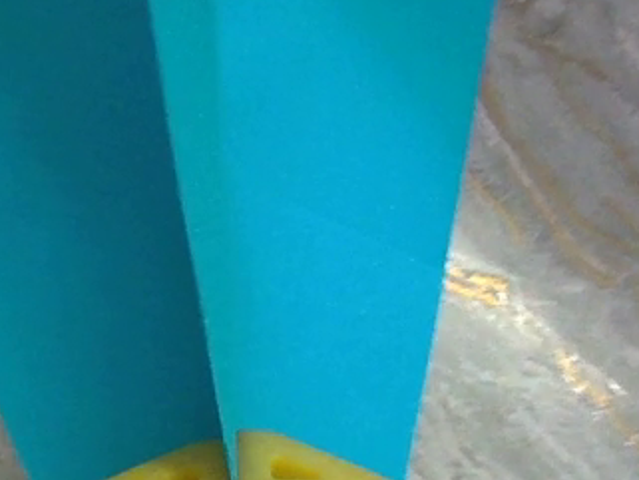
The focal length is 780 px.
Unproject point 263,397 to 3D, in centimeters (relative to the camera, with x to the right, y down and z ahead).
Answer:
(-0.8, 2.2, 11.1)

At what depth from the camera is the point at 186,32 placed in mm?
124

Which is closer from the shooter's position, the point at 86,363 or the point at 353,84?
the point at 86,363

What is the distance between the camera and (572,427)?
0.427ft

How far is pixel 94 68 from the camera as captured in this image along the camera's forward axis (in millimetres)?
119

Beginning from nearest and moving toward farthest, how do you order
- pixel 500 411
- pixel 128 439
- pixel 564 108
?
pixel 128 439 → pixel 500 411 → pixel 564 108

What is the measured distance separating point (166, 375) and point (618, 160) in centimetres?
9.3

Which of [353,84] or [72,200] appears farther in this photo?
[353,84]

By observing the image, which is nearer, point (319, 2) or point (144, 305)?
point (144, 305)

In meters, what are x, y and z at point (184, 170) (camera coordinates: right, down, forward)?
(-0.021, -0.011, 0.117)

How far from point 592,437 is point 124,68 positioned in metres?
0.094

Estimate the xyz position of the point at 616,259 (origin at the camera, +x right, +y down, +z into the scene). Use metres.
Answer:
(0.051, 0.003, 0.143)

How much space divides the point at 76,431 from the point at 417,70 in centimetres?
8.2

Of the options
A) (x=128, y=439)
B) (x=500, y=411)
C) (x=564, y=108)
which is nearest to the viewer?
(x=128, y=439)

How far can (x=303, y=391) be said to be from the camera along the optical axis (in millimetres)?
114

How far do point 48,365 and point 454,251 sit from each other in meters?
0.068

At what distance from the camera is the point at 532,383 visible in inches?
5.13

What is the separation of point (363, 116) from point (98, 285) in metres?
0.052

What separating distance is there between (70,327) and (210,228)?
0.081 ft

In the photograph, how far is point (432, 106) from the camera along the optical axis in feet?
0.452

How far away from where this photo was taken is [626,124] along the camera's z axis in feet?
0.504

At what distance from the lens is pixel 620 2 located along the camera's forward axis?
16.4cm

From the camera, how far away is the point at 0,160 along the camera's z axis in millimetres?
111
